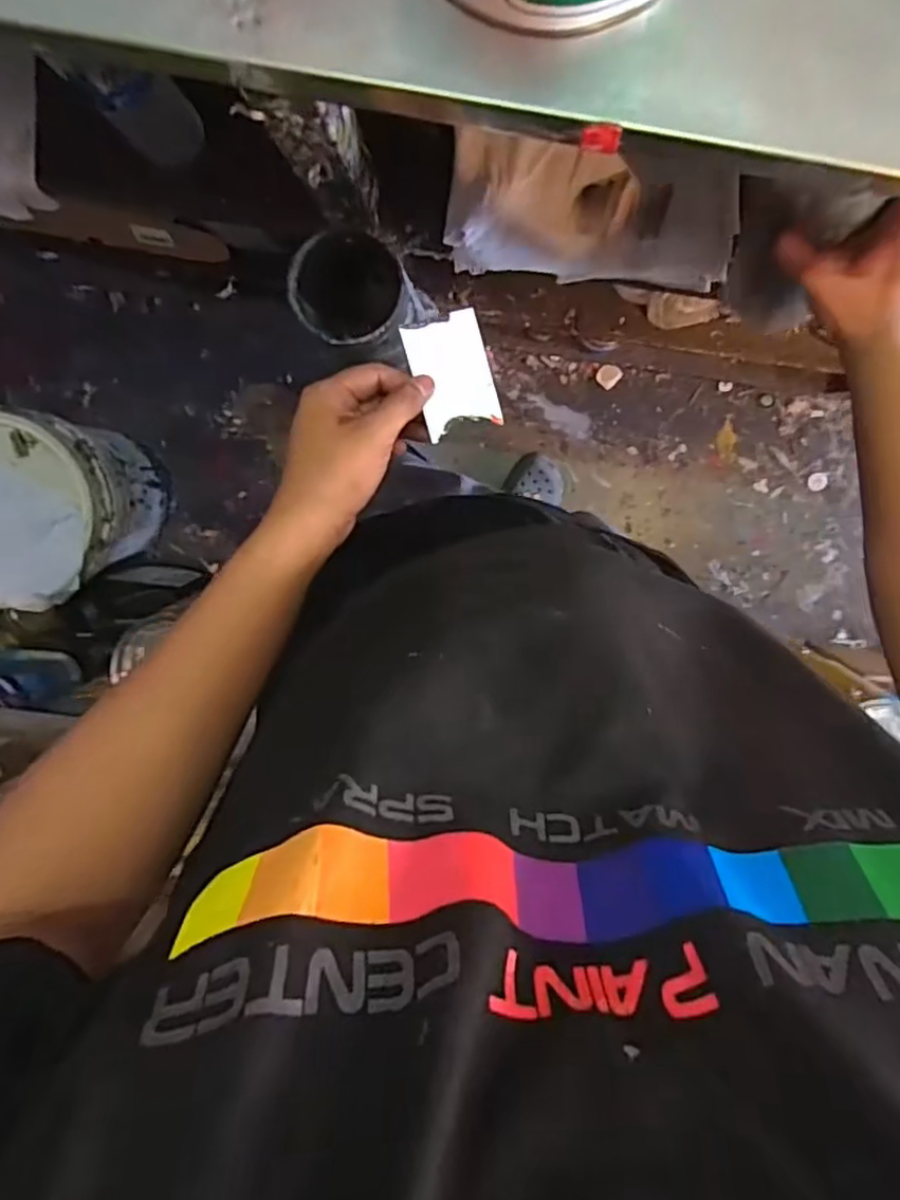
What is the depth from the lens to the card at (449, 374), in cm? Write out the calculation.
Opposite edges: (466, 308), (498, 425)
Real span across the view ~ 8.0 cm
Span in pixels = sqrt((498 - 466)**2 + (425 - 308)**2) = 121 px
Focal length ~ 690 px
Depth = focal length * real span / span in pixels = 690 * 8.0 / 121 = 45.6 cm
